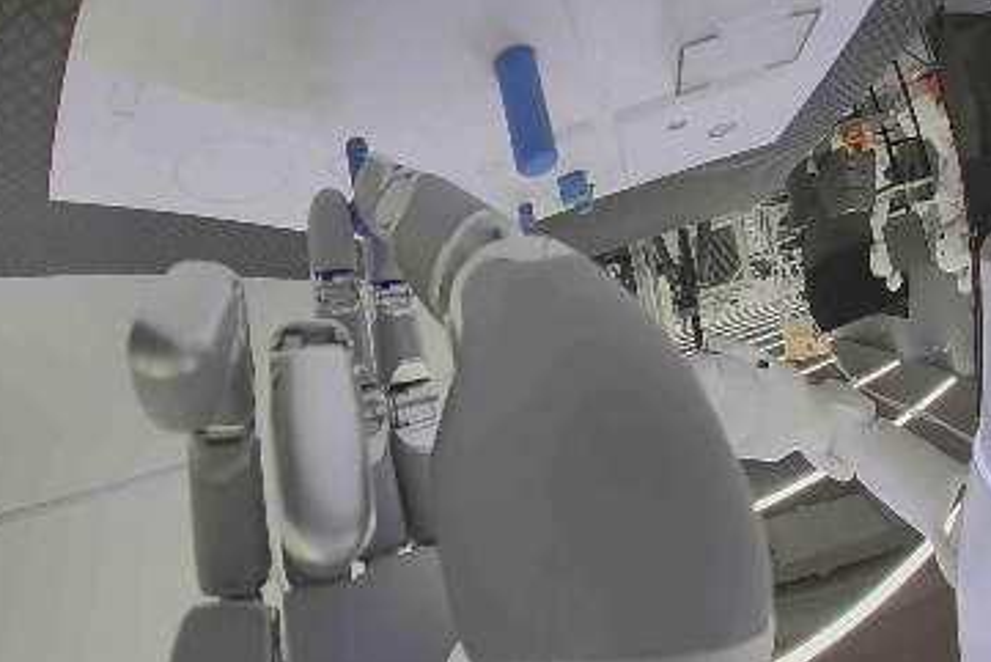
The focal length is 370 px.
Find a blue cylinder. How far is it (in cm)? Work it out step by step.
Position in the image: (514, 70)
Endpoints: (512, 46), (539, 173)
Size in the image = √((539 - 512)² + (173 - 46)²) = 130 px
Actual size ≈ 4.7 cm
Distance = focal length · actual size / size in the image = 370 · 4.7 / 130 = 13.4 cm
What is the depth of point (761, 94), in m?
0.189
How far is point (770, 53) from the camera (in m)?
0.124
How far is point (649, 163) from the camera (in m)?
0.284
